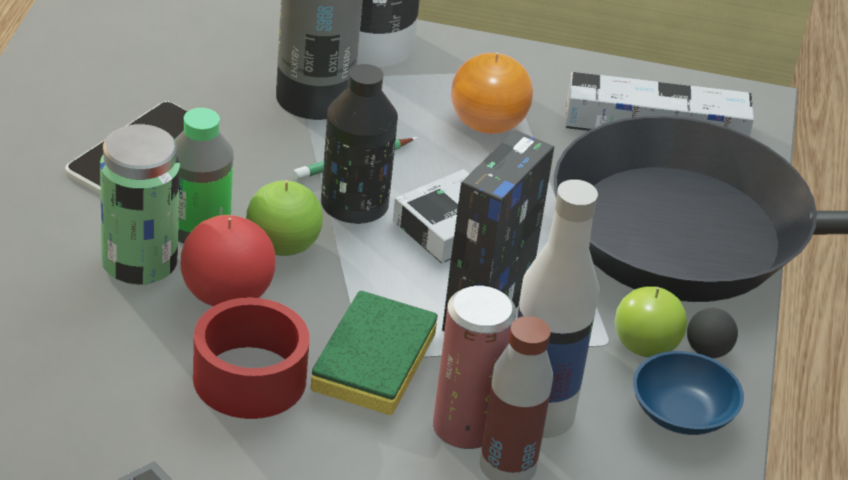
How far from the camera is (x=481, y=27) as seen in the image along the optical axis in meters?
2.373

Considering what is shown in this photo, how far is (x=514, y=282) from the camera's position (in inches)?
69.44

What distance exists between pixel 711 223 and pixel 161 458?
1.910 ft

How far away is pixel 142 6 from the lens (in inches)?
82.97

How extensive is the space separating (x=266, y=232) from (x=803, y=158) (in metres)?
1.674

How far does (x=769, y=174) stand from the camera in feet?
6.350

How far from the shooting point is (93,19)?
6.830 feet

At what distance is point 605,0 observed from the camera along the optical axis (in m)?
2.320

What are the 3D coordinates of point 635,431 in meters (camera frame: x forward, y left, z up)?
(1.696, -0.173, -0.157)

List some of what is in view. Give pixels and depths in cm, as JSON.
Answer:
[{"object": "box", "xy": [500, 218], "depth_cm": 166.7}]

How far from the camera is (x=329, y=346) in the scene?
5.589ft

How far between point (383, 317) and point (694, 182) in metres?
0.382

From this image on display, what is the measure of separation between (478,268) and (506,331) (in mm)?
128

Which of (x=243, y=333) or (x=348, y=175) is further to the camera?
(x=348, y=175)

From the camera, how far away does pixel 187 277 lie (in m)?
1.735

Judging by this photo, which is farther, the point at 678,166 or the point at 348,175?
the point at 678,166

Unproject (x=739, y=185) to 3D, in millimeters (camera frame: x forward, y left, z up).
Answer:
(1954, -298, 51)

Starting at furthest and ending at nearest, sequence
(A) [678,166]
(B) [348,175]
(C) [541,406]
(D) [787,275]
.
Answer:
(D) [787,275] > (A) [678,166] > (B) [348,175] > (C) [541,406]
